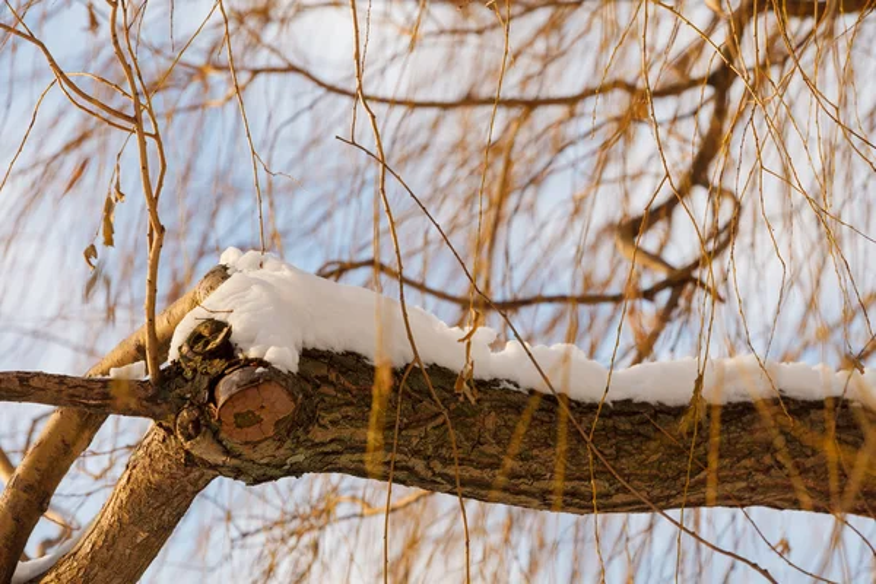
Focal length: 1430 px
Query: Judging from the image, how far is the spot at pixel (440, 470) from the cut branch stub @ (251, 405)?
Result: approximately 0.36 m
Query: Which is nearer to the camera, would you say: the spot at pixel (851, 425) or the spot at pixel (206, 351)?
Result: the spot at pixel (206, 351)
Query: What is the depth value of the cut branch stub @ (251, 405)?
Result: approximately 1.92 m
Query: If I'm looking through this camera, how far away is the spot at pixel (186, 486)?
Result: approximately 2.10 m
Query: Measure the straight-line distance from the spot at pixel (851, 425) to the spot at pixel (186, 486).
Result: approximately 1.10 m
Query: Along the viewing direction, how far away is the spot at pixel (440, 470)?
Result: approximately 2.15 m
